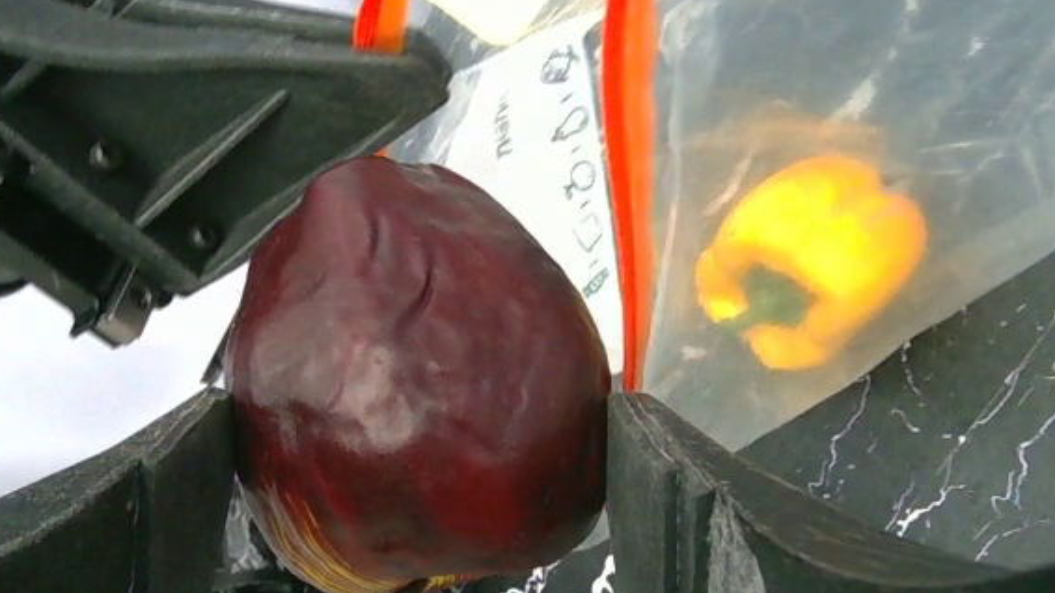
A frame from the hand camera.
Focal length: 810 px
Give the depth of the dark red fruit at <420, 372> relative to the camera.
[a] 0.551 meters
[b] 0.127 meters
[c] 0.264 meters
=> b
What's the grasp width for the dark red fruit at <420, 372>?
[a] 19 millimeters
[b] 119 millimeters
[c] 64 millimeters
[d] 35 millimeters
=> c
